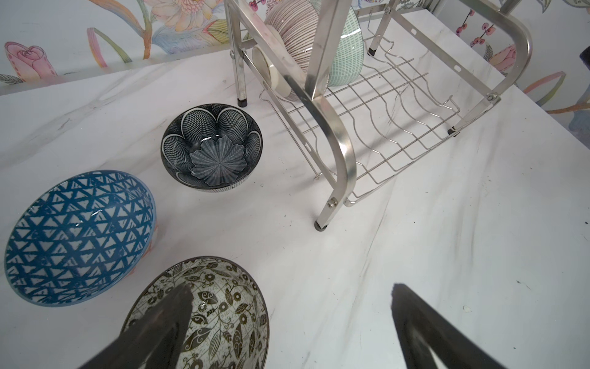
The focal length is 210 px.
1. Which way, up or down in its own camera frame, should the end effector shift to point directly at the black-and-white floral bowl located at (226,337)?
down
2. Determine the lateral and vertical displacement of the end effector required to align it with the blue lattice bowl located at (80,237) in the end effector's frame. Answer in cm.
22.8 to the left / 6.6 down
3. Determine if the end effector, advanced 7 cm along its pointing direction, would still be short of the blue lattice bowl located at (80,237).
Yes.
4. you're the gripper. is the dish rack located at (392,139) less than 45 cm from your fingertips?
Yes.
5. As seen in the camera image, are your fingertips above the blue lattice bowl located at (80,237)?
No.
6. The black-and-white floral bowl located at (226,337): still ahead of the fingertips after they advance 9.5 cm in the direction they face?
No.
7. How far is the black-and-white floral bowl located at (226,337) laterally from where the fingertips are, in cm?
6.4 to the left
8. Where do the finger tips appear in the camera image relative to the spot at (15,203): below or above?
Below.
